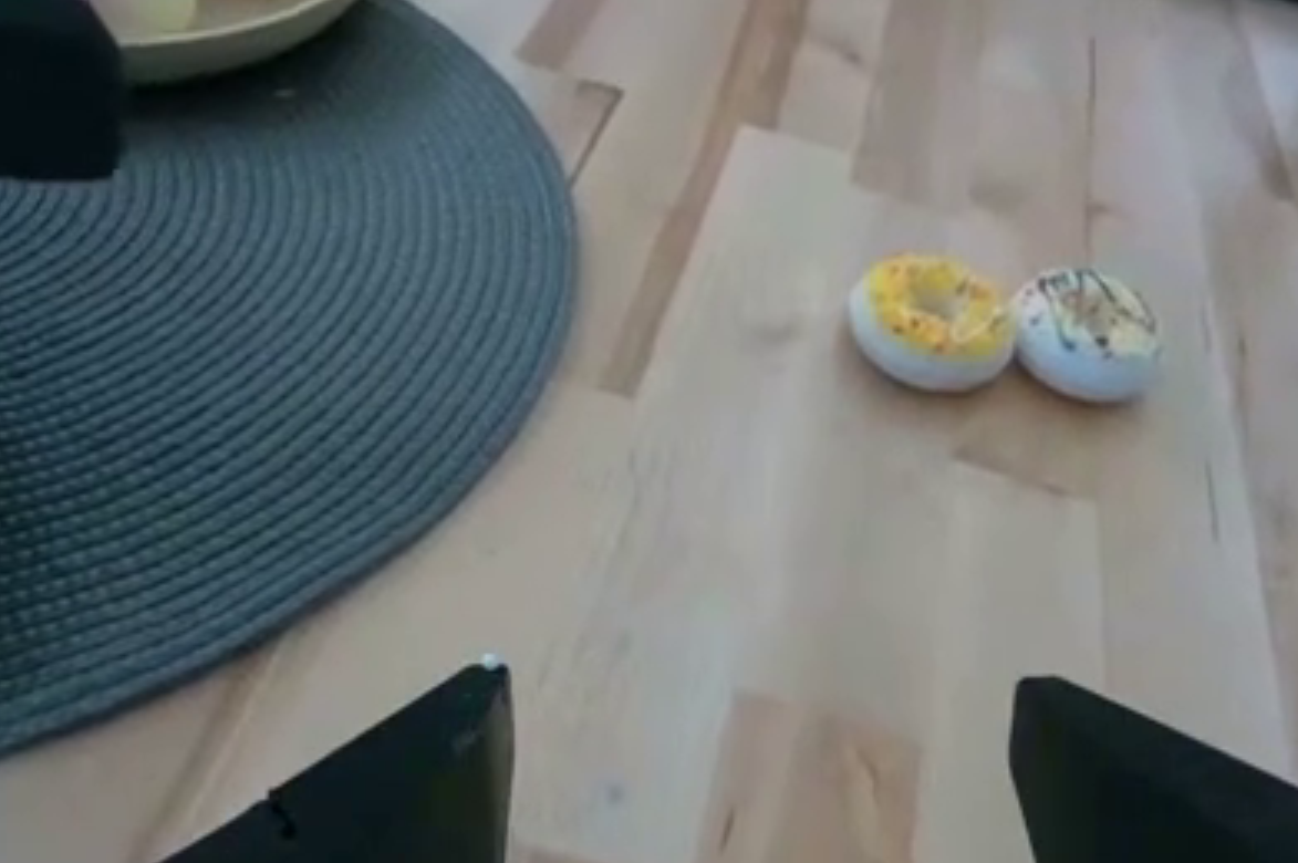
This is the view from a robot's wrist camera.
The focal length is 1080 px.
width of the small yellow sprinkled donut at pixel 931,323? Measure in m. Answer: Just about 0.05 m.
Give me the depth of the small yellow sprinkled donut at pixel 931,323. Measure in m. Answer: Roughly 0.30 m from the viewpoint.
